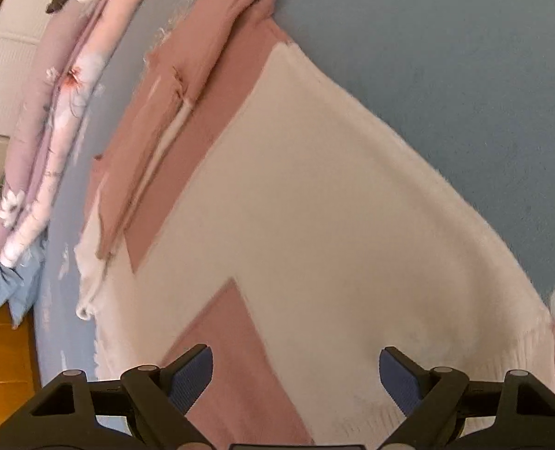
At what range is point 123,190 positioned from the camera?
1.276ft

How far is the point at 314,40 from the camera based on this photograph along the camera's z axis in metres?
0.23

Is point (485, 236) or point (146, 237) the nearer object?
point (485, 236)

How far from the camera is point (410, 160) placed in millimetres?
167

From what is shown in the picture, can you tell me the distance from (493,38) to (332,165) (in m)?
0.12

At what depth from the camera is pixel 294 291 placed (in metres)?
0.21

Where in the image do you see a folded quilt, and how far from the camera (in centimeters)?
[59,110], 77.1 centimeters

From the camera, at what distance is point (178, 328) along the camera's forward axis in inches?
11.83

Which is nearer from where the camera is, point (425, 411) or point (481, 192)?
point (425, 411)

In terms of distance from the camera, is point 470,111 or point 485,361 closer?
point 485,361

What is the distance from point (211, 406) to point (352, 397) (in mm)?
143

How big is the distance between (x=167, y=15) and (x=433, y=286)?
0.57 metres

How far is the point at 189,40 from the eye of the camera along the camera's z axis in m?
0.35

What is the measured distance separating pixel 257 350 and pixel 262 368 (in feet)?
0.04

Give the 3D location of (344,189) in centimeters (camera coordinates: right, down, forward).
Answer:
(3.8, -2.1, 19.3)

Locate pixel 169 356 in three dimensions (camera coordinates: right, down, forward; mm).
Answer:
(-108, 125, 308)

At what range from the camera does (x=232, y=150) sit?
0.895ft

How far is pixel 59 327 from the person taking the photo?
0.75 m
